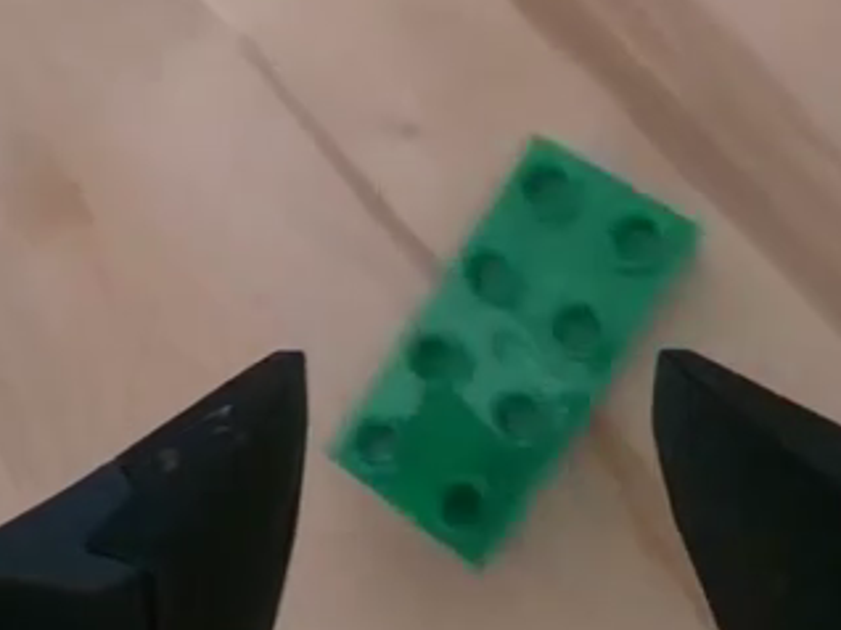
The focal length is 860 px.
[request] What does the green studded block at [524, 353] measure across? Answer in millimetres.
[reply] 30 millimeters.
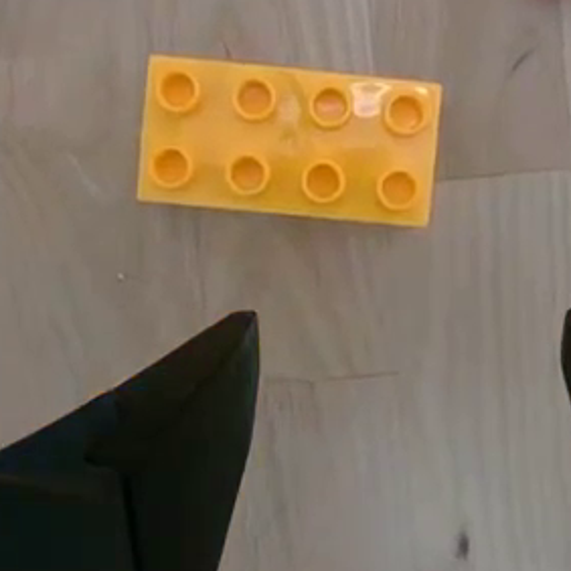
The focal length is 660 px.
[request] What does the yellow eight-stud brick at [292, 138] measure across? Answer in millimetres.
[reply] 30 millimeters.
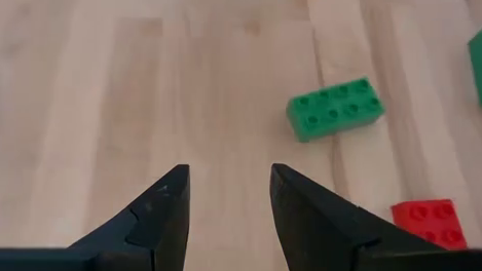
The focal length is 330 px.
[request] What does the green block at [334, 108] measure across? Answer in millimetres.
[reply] 36 millimeters.
